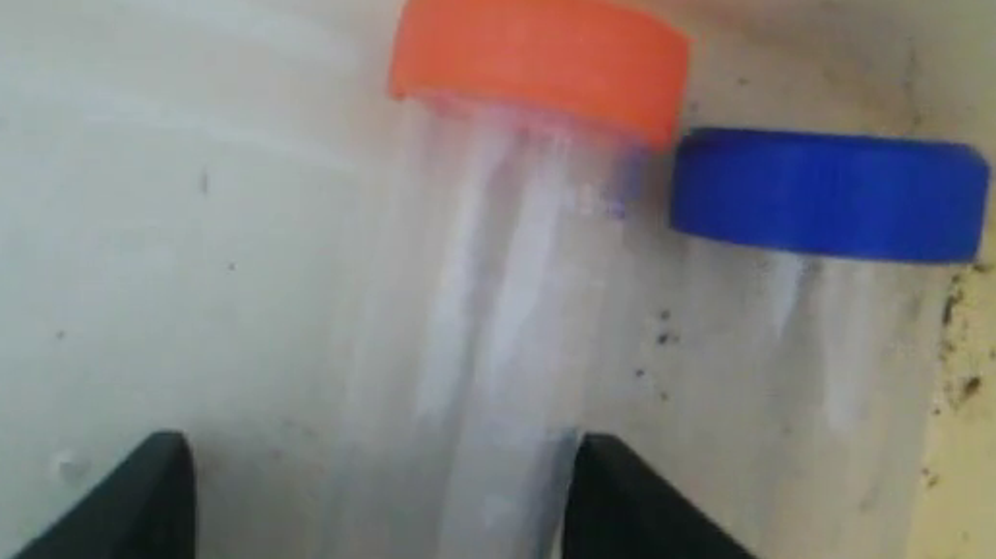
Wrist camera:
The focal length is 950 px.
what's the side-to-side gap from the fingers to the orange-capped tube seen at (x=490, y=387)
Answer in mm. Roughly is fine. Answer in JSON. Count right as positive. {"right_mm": 13}
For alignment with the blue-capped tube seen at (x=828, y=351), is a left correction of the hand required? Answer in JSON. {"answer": false}
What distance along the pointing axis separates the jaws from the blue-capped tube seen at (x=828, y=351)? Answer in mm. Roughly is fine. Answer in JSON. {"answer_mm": 8}
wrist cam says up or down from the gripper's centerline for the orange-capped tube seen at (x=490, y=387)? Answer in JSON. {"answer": "up"}
